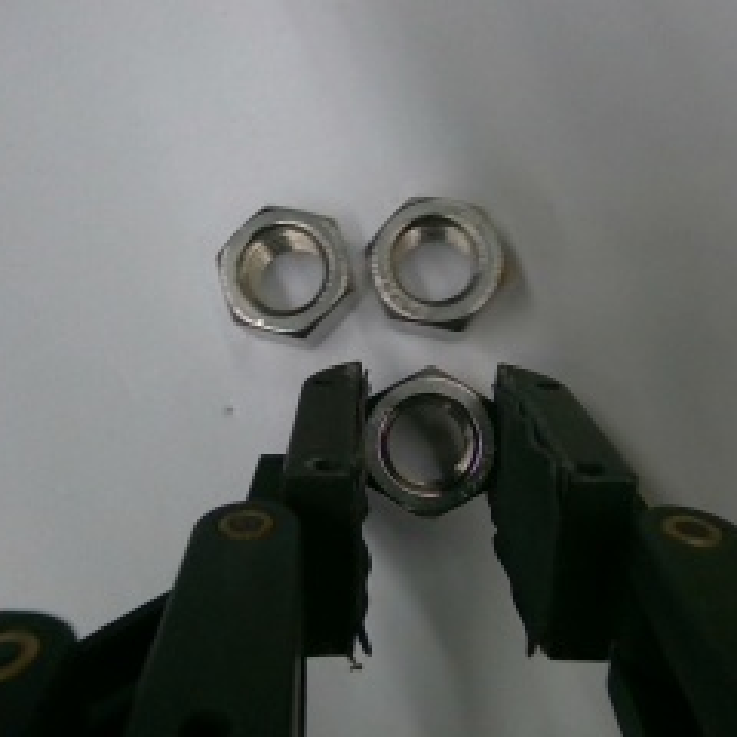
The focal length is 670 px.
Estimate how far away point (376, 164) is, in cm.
12.4
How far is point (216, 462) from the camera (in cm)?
12.0
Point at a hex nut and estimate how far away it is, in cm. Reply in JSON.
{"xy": [428, 499], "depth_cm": 9.2}
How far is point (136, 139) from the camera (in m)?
0.13
